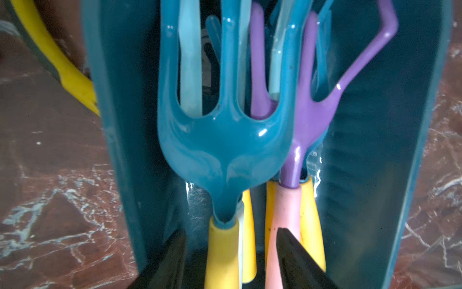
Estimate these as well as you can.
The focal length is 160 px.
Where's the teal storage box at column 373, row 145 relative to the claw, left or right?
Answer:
The teal storage box lies to the gripper's right.
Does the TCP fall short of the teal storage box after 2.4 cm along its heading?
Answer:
yes
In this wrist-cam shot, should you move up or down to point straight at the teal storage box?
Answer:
In the camera picture, the vertical way to aim at the teal storage box is up.
